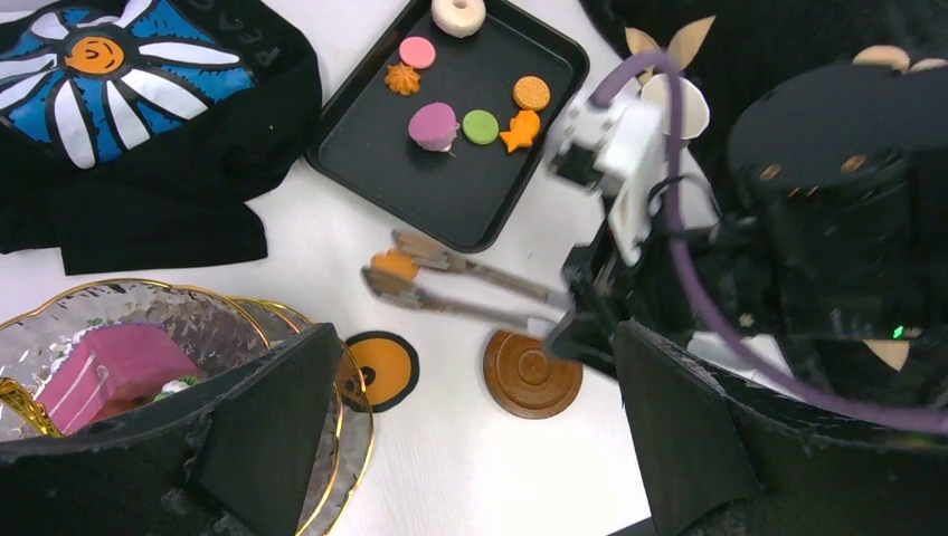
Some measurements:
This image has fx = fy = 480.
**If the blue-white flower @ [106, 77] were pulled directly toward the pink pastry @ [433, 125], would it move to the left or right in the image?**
Right

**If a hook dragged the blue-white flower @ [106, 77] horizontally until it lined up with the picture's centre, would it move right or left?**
Right

